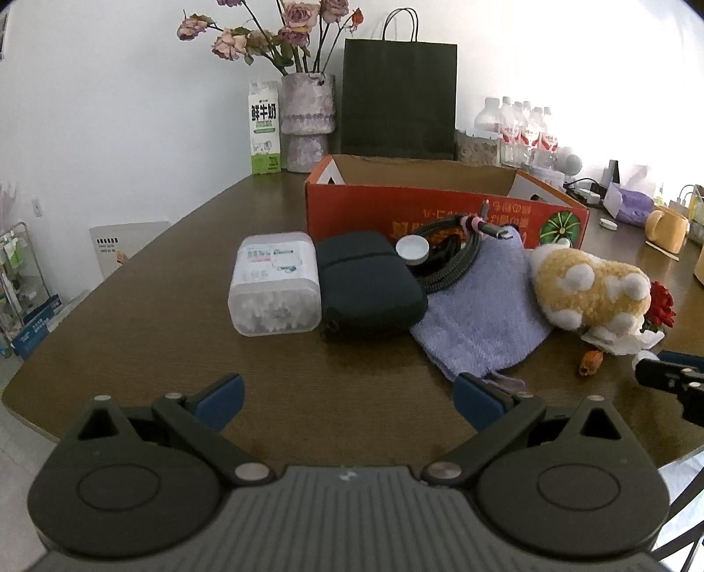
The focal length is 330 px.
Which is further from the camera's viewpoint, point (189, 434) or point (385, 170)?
point (385, 170)

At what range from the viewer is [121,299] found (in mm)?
274

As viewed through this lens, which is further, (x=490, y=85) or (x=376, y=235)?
(x=490, y=85)

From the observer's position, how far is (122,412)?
71 mm

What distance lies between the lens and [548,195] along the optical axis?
1.282 feet

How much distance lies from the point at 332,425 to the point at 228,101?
0.889 metres

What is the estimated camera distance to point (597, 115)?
0.638 metres

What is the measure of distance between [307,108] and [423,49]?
29.6 cm

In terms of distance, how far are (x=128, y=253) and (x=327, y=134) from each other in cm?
85.3

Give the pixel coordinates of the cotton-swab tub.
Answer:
(275, 286)

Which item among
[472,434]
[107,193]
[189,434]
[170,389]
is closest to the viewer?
[189,434]

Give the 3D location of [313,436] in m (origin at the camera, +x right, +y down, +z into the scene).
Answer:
(-0.019, 0.075, 0.163)

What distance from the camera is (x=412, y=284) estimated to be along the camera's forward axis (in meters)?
0.232

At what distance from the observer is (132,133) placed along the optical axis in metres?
0.787

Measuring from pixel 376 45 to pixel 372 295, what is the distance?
2.141 ft

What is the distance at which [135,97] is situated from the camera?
28.45 inches

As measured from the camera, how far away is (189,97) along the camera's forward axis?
2.406 ft

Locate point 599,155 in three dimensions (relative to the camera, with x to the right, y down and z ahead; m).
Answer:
(0.743, -0.413, 0.698)
